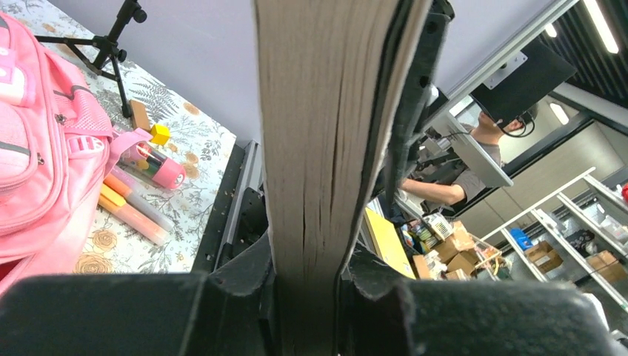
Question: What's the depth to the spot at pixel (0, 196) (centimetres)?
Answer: The camera is 26.1 centimetres from the spot at pixel (0, 196).

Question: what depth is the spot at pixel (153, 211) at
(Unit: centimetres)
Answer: The spot at pixel (153, 211) sits about 44.6 centimetres away.

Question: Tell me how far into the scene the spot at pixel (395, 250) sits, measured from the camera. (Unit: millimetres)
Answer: 935 millimetres or so.

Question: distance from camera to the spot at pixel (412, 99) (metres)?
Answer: It's 0.197 metres away.

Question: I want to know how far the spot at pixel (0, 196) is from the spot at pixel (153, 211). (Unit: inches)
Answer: About 7.5 inches.

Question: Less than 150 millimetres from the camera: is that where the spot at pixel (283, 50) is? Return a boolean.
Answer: True

